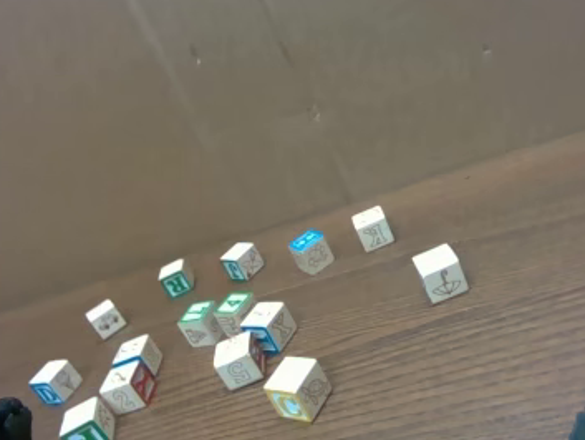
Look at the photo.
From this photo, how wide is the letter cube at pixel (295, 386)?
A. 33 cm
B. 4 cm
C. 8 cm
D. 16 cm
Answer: B.
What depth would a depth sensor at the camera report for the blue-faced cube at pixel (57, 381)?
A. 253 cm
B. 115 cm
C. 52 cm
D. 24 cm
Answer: C.
